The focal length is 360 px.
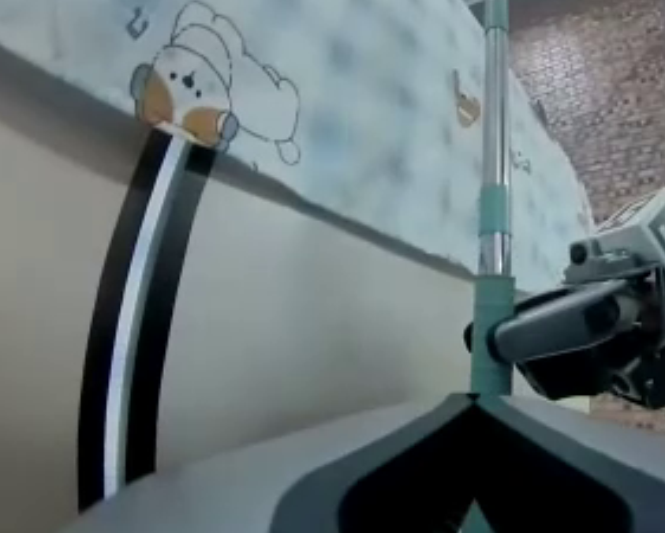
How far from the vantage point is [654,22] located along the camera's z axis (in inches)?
67.66

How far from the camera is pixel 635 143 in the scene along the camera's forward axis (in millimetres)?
1778

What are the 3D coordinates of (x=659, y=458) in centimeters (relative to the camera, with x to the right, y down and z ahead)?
(6.3, 4.4, 5.0)

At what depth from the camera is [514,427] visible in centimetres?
8.3

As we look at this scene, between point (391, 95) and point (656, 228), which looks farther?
point (391, 95)

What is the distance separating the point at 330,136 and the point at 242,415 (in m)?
0.19

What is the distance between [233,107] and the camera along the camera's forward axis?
0.21 meters

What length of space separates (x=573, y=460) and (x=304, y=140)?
0.768 feet

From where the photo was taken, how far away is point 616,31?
1974 millimetres

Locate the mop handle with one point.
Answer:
[493, 162]

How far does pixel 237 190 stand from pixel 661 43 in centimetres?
337.6

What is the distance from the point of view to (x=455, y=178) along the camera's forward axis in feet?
1.19

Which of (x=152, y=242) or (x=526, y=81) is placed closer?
(x=152, y=242)

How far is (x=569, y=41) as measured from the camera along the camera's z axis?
2.31m

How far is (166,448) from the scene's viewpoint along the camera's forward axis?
19.1cm

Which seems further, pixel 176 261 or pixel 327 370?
pixel 327 370

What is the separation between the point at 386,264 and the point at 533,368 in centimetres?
14.9

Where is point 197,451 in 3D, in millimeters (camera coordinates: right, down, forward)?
(-79, 101, 201)
